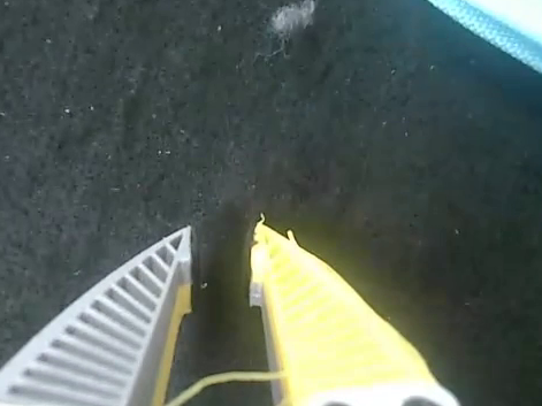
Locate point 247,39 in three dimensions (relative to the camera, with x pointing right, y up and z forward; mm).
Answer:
(-6, 46, 145)

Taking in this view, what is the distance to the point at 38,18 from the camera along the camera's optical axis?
0.144 meters

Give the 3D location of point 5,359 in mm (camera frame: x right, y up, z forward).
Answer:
(-72, -42, 142)

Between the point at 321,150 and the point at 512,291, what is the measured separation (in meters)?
0.064

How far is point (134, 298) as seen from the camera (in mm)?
105

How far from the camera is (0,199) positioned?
0.143 m

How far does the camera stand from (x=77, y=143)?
0.472ft

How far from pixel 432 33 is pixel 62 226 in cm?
11.6

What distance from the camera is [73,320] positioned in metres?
0.096

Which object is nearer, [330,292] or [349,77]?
[330,292]

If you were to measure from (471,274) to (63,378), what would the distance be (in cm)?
10.7

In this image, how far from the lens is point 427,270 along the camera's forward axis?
0.146m

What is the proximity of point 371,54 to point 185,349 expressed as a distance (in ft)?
0.315

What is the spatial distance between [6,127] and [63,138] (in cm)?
1.6

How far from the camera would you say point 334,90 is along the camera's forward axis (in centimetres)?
14.5

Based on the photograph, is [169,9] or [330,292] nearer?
[330,292]

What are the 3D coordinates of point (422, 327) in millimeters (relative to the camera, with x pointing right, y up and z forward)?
(41, -33, 146)

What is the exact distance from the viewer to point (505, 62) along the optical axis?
0.482 feet

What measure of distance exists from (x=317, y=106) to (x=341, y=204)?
2.8cm

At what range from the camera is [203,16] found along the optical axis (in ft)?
0.476

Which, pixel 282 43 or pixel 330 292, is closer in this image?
pixel 330 292
